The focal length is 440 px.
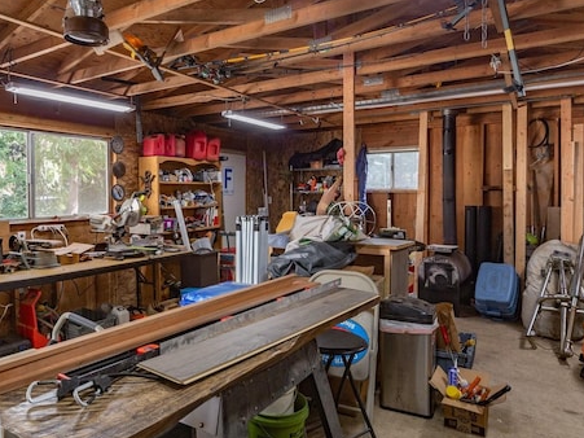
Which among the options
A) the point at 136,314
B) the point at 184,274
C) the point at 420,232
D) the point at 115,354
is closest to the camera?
the point at 115,354

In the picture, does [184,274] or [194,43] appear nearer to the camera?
[194,43]

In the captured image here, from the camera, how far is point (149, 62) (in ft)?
10.8

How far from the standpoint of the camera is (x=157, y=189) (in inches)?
224

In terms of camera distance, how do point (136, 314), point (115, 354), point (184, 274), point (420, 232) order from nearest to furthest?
point (115, 354) → point (136, 314) → point (184, 274) → point (420, 232)

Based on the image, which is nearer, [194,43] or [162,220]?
[194,43]

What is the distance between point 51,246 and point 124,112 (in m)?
2.06

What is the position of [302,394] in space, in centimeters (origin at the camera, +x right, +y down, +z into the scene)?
(6, 104, 264)

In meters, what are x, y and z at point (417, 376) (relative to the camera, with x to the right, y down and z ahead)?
(0.84, 1.06, 3.09)

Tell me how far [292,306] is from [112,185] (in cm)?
436

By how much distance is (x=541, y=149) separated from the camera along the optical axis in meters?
6.50

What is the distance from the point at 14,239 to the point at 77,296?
1228 millimetres

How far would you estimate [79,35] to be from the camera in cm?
199

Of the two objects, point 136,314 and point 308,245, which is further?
point 136,314

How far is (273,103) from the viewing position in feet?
19.0

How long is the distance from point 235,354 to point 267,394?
212 millimetres

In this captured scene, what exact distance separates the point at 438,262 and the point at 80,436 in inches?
212

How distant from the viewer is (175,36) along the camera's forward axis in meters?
3.64

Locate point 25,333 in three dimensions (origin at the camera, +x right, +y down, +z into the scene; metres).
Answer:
(-2.65, 1.14, 4.17)

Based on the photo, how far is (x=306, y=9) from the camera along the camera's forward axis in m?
2.96

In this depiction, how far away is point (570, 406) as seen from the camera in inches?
131

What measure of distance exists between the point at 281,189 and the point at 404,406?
18.6ft

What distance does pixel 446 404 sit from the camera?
2.94m
